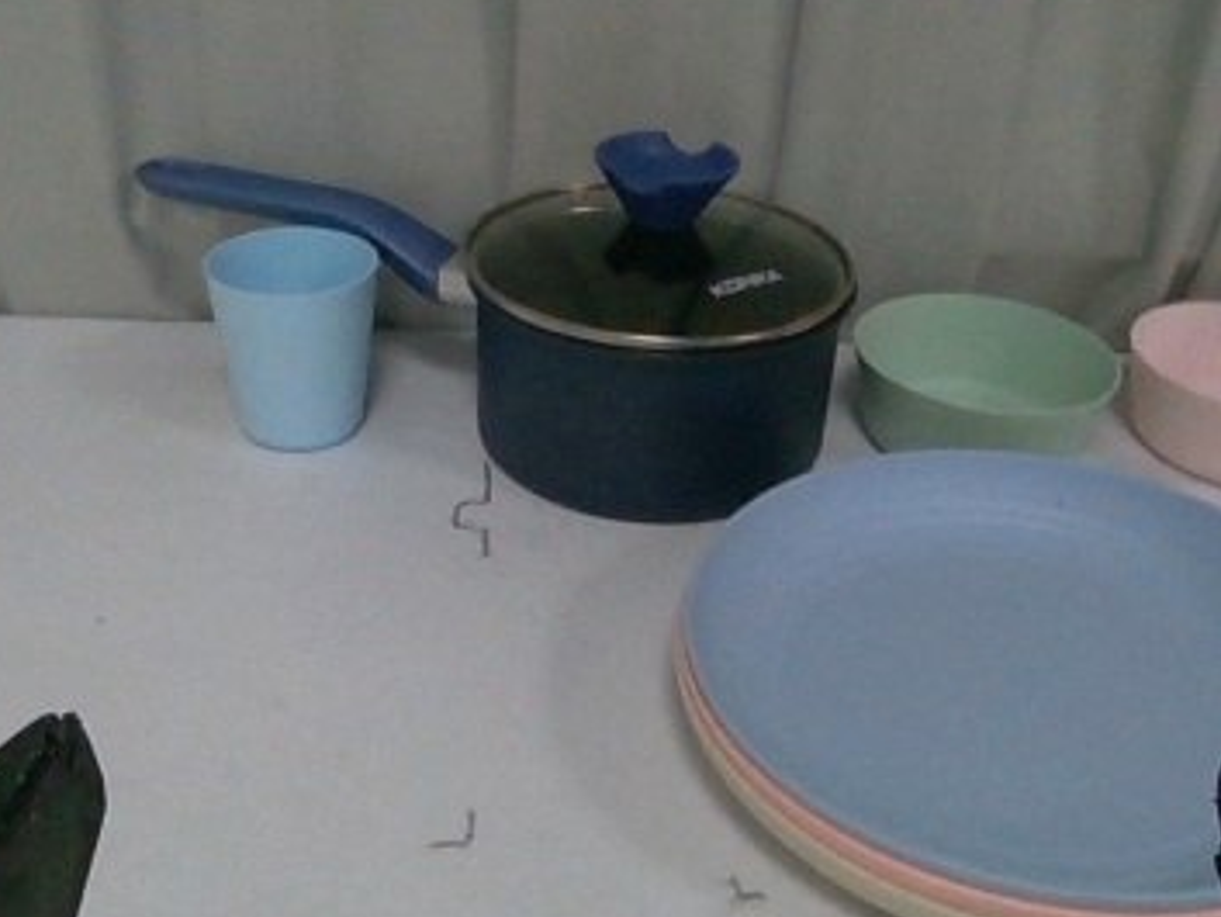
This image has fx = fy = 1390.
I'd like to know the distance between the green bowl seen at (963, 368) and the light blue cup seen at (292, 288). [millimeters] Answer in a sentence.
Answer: distance from the green bowl seen at (963, 368) to the light blue cup seen at (292, 288) is roughly 328mm
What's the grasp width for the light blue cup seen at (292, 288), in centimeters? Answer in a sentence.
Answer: Edge to edge, the light blue cup seen at (292, 288) spans 6.3cm.
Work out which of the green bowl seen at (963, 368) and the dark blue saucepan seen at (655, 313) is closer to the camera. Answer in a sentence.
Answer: Between the green bowl seen at (963, 368) and the dark blue saucepan seen at (655, 313), the one closer to the camera is the dark blue saucepan.
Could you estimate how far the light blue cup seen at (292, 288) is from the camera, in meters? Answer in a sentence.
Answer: The light blue cup seen at (292, 288) has a depth from the camera of 0.636m.
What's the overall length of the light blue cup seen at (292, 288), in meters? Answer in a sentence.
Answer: At full length, the light blue cup seen at (292, 288) measures close to 0.102m.
